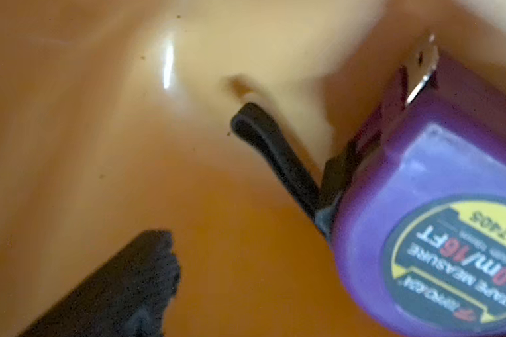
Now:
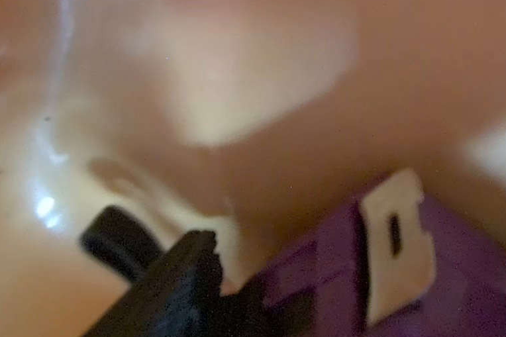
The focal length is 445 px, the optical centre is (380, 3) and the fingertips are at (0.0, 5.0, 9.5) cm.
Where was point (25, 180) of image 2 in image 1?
[160, 67]
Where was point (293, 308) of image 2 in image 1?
[369, 144]
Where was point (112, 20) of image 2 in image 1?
out of view
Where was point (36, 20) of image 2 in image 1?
out of view
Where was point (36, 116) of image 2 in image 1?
[171, 13]
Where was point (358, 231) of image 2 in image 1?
[403, 74]
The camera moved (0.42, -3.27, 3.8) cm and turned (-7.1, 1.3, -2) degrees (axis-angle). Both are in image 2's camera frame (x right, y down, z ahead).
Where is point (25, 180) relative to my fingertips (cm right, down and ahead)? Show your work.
Same point in image 1: (160, 67)
Lens distortion: small
Corrected for the turn = (160, 67) rotated by (7.1, -1.3, 2) degrees = (148, 4)
Parallax in y = 4 - 180 = -176 px
Pixels from centre = 4 - 3 = 1 px
Depth = (focal length * move down - pixels from centre * move ahead) / parallax = (445 * (-3.27) - 1 * 3.8) / (-176) = (-1455.15 - 3.8) / (-176) = -1458.95 / (-176) = 8.3 cm
Right of the camera: about -6.6 cm
Down from the camera: about 3.1 cm
Offset = (right, down, depth) - fingertips = (-6.6, 3.1, 8.3) - (0.0, 5.0, 9.5) = (-6.6, -1.9, -1.2) cm
Between the fingers? no
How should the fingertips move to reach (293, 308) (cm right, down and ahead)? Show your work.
Same point in image 1: (369, 144)
Lens distortion: small
Corrected for the turn = (369, 144) rotated by (7.1, -1.3, 2) degrees = (356, 85)
Parallax in y = 85 - 308 = -223 px
Pixels from centre = 85 - 3 = 82 px
Depth = (focal length * move down - pixels from centre * move ahead) / parallax = (445 * (-3.27) - 82 * 3.8) / (-223) = (-1455.15 - 311.6) / (-223) = -1766.75 / (-223) = 7.9 cm
Right of the camera: about -1.5 cm
Down from the camera: about 5.1 cm
Offset = (right, down, depth) - fingertips = (-1.5, 5.1, 7.9) - (0.0, 5.0, 9.5) = (-1.5, 0.1, -1.6) cm
Between the fingers? yes
